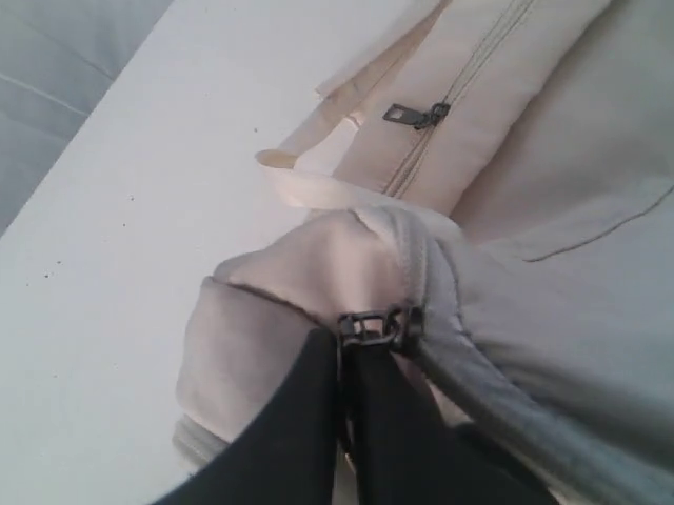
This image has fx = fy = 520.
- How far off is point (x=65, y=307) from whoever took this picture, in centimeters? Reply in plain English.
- It's about 43.0 centimeters away.
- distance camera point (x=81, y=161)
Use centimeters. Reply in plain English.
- About 46.9 centimeters from the camera.
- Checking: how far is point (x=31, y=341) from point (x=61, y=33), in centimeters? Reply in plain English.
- It comes to 24.9 centimeters.
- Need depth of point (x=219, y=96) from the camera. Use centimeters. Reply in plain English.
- Roughly 42.2 centimeters.
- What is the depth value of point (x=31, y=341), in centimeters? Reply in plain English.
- Approximately 43.5 centimeters.
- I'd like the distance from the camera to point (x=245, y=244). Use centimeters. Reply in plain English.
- 37.3 centimeters.
